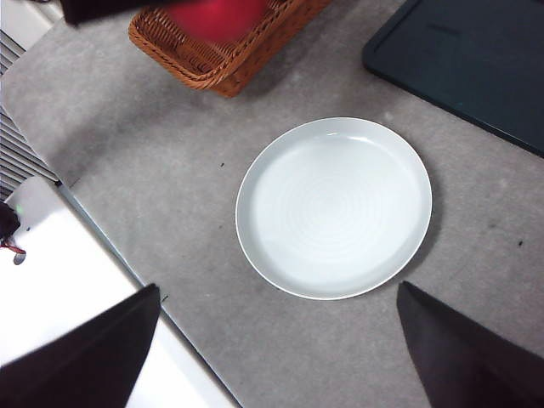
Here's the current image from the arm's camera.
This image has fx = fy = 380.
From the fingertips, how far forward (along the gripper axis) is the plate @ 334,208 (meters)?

0.241 meters

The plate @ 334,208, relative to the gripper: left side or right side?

Right

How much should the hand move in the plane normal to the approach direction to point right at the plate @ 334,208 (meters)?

Right: 0.054 meters / down: 0.068 meters

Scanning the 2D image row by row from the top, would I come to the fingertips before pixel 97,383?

Yes

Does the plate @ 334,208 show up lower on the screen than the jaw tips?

No

